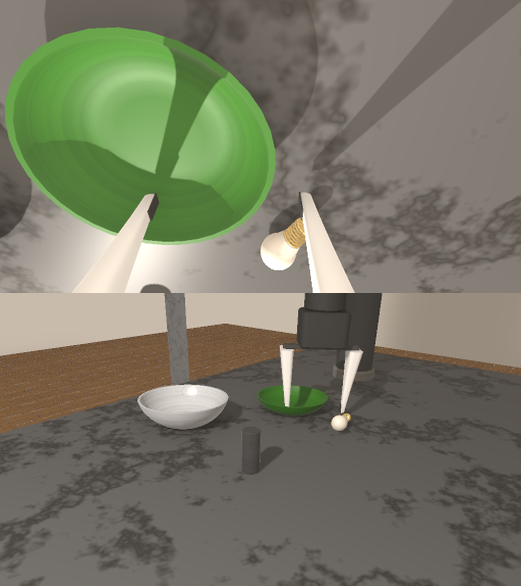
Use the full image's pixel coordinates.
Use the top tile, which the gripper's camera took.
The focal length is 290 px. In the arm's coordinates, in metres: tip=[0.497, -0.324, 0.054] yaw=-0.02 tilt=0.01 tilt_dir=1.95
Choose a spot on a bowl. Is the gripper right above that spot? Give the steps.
Bowl: pixel (140, 134)
Going straight down, the gripper lands at: (229, 183)
Gap right in the picture ≈ -0.043 m
Gap up in the picture ≈ 0.038 m
Picture right, in the arm's axes = (cos(yaw), sin(yaw)) = (cos(-0.02), sin(-0.02)) = (1.000, -0.020)
Picture up, in the arm's axes = (-sin(yaw), cos(yaw)) = (0.020, 1.000)
Move = gap right · picture right + gap up · picture up = -0.043 · (1.000, -0.020) + 0.038 · (0.020, 1.000) = (-0.042, 0.039) m
New position = tip + move = (0.497, -0.324) + (-0.042, 0.039) = (0.455, -0.285) m
Distance to move = √((-0.042)² + 0.039²) = 0.057 m
Lined up (within 0.02 m)? 0.057 ≥ 0.02, so no
